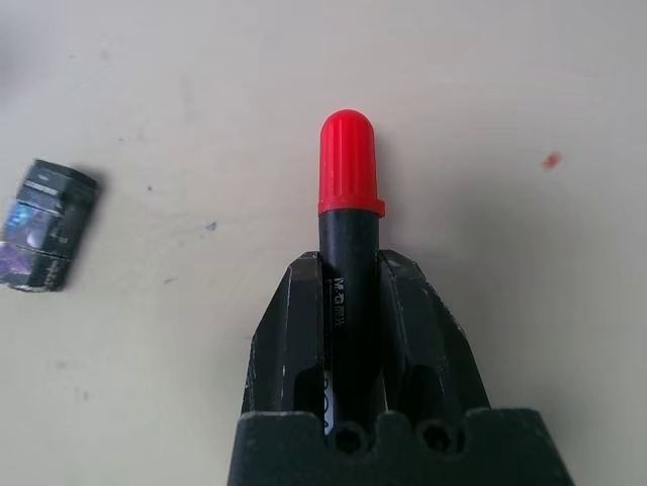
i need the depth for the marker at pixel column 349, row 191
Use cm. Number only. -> 12
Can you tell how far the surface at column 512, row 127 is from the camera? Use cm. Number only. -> 14
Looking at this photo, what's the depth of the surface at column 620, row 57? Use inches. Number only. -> 6
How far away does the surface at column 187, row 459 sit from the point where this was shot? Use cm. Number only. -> 12
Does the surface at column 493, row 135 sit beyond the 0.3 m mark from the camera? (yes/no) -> no
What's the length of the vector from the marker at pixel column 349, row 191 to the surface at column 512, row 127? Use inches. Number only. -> 3
